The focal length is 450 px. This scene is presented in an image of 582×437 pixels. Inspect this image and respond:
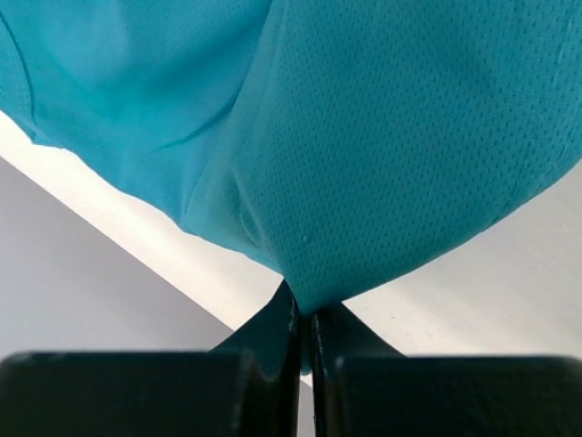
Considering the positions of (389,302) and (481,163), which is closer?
(481,163)

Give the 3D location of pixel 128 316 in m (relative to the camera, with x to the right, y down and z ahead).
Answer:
(-0.117, 0.071, 0.327)

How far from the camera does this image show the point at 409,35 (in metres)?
0.109

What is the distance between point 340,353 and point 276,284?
0.159 m

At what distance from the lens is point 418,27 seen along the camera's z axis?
107mm

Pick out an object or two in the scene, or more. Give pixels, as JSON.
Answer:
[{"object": "cloth", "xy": [398, 127]}]

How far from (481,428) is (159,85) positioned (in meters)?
0.174

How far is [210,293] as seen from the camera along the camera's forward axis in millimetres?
292

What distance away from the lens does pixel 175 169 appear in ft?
0.658

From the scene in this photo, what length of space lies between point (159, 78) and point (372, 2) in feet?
0.316

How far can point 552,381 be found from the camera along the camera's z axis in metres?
0.032

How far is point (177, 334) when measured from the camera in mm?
326

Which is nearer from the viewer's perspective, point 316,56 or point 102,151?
point 316,56

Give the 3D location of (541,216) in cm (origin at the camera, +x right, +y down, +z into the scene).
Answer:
(7.6, -0.1, 13.0)

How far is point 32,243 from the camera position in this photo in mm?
338

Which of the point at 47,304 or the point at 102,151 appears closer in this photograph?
the point at 102,151

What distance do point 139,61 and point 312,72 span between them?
84 millimetres

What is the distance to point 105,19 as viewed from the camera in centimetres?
16.8
